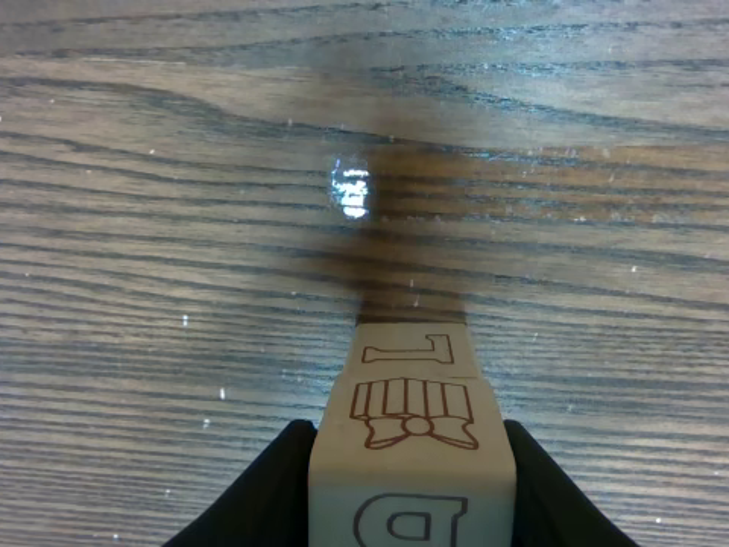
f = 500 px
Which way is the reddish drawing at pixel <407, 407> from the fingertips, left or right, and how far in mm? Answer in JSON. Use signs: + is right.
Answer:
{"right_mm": 4}
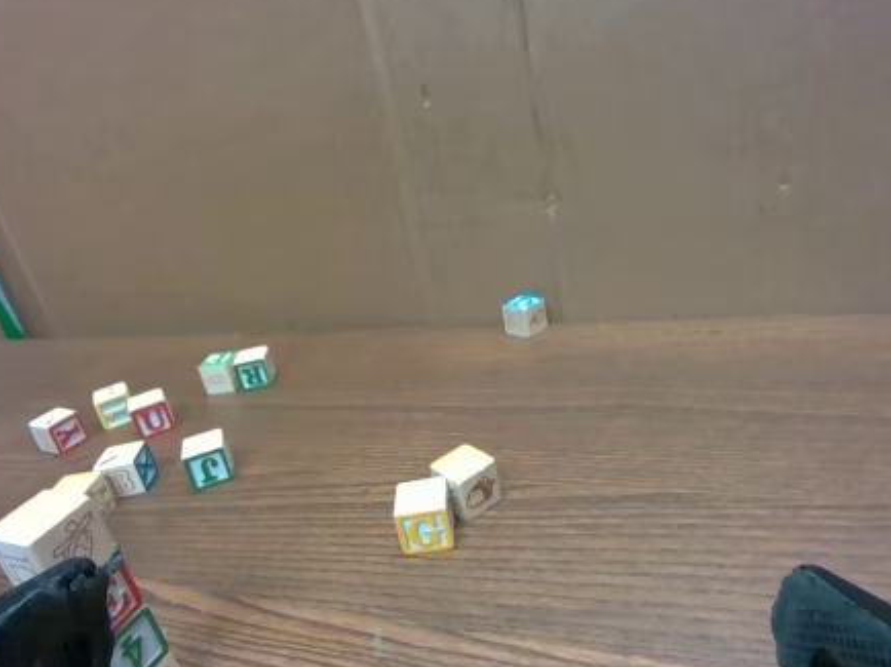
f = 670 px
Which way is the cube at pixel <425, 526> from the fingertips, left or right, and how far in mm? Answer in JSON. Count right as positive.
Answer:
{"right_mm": -20}
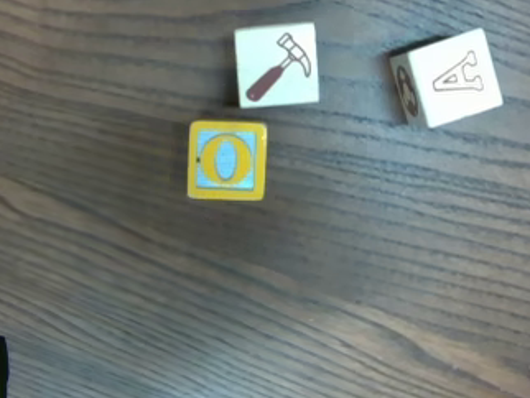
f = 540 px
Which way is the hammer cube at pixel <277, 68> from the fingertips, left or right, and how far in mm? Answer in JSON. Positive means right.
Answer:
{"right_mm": 10}
